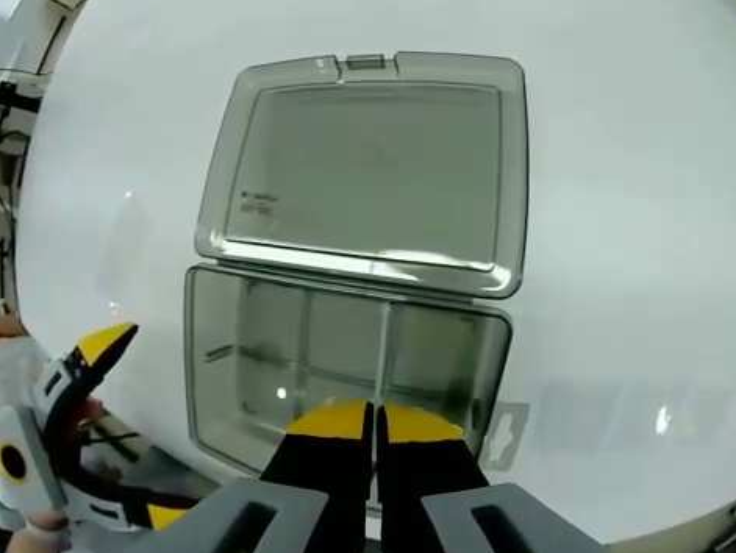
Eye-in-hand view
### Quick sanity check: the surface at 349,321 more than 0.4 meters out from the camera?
No

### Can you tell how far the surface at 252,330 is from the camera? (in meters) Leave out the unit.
0.20

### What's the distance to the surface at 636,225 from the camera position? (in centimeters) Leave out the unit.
14

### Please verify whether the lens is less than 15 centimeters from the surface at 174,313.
No

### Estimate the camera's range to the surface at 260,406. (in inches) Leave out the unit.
8

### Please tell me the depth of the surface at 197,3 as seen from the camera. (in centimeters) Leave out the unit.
21

